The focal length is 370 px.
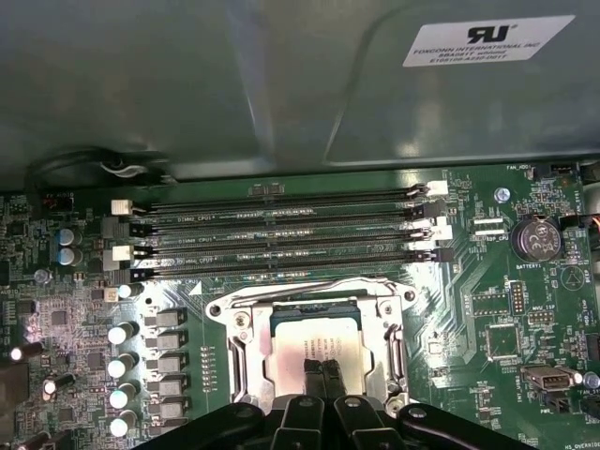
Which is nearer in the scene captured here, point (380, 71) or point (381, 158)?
point (380, 71)

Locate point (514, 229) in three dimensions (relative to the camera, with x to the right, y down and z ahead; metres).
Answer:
(0.108, 0.000, 0.186)

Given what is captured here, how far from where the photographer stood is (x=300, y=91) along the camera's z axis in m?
0.100

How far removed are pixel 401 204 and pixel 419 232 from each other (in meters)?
0.016

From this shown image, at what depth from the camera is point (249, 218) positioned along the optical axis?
0.180 metres

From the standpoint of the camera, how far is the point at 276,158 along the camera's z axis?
6.46 inches

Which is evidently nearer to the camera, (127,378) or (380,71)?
(380,71)

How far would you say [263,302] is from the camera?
17.5cm

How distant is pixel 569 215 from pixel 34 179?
248 millimetres

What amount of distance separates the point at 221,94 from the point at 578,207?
0.188 m

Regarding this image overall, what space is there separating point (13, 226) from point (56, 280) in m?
0.034

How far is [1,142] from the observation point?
0.416 ft

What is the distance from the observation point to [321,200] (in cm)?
18.2

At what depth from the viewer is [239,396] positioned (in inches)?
6.72

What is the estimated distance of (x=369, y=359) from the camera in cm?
17.2

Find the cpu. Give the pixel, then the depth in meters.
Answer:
(313, 344), 0.170 meters

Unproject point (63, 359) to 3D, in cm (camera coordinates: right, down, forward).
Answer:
(-11.2, 6.1, 17.3)

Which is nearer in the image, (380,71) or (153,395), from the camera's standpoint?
(380,71)
